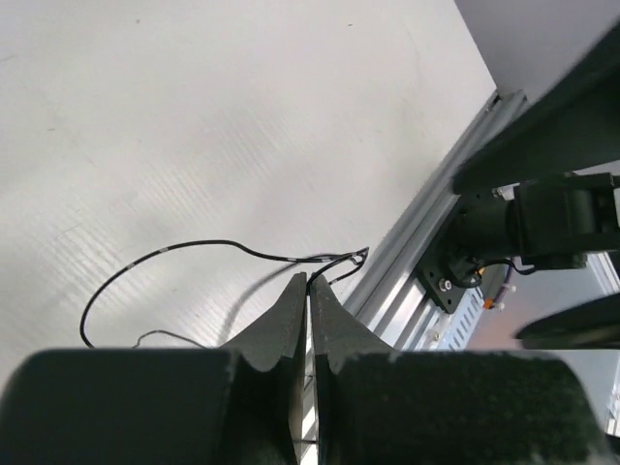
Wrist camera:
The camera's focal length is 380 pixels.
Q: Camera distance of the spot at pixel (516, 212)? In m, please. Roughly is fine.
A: 0.37 m
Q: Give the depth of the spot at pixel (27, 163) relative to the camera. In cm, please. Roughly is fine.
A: 21 cm
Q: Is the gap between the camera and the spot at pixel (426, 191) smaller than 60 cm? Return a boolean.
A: true
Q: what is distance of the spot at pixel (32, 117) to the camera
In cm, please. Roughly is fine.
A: 22 cm
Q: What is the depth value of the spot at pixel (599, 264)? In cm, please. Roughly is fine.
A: 69 cm
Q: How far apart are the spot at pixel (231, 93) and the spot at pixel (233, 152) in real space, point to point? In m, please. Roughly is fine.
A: 0.05 m
